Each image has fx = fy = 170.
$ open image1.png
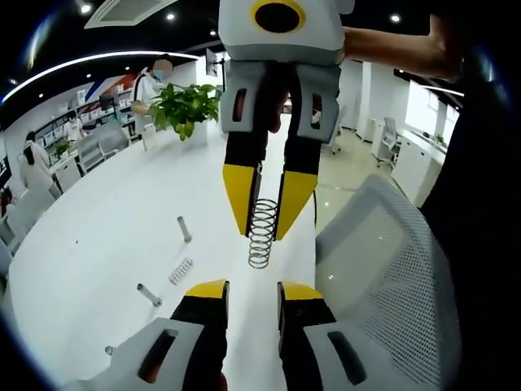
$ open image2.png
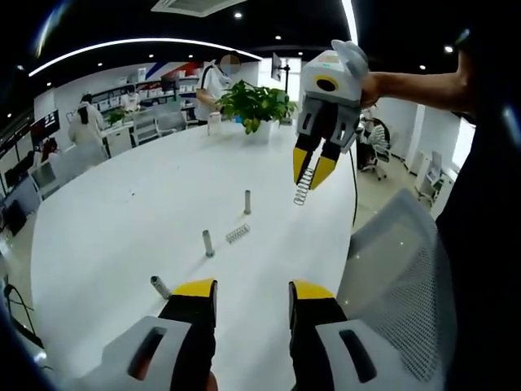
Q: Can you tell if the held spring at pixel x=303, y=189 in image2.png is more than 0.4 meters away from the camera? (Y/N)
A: N
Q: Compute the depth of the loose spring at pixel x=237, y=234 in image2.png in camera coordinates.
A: 0.343 meters or so.
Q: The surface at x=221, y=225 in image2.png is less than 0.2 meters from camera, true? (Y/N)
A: N
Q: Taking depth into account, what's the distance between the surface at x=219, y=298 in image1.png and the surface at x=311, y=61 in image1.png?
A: Around 0.157 meters, point to point.
